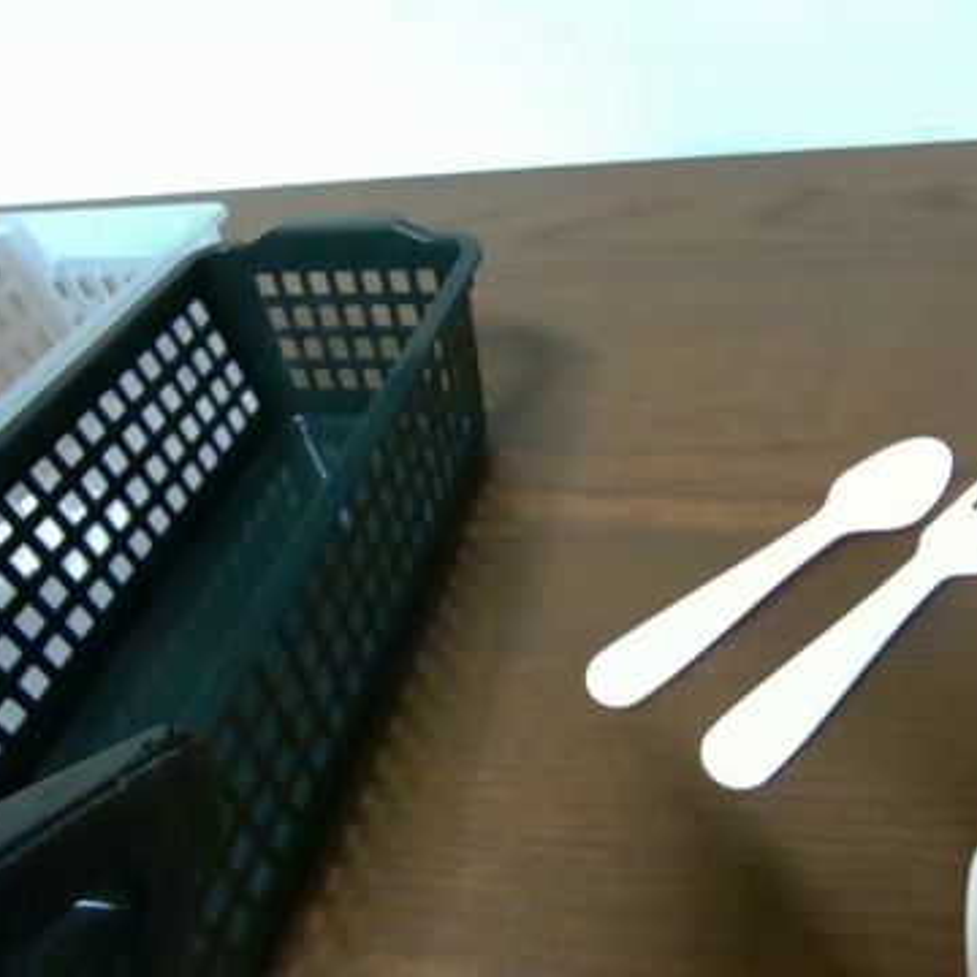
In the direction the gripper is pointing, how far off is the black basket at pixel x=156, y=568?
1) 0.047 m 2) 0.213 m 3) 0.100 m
2
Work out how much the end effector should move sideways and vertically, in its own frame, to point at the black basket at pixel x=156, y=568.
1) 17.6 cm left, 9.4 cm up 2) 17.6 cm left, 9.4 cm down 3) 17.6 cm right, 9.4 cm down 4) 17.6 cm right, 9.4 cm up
2
